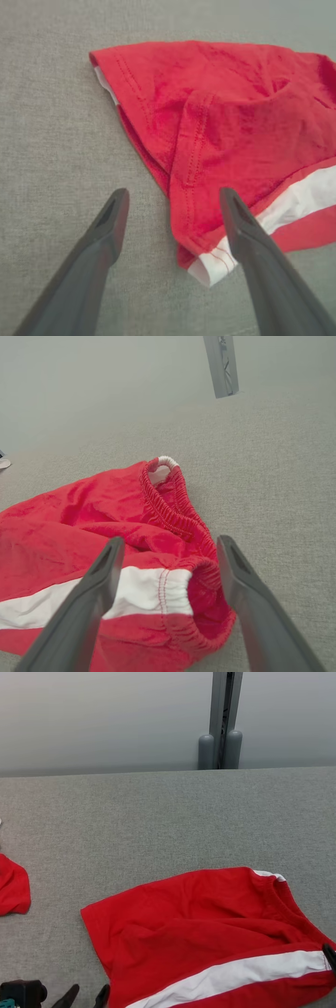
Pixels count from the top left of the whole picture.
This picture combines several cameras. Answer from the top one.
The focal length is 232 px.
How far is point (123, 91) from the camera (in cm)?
15.6
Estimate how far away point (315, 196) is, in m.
0.20
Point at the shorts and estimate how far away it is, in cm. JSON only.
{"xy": [253, 130], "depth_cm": 16.6}
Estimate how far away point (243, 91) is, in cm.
20.4
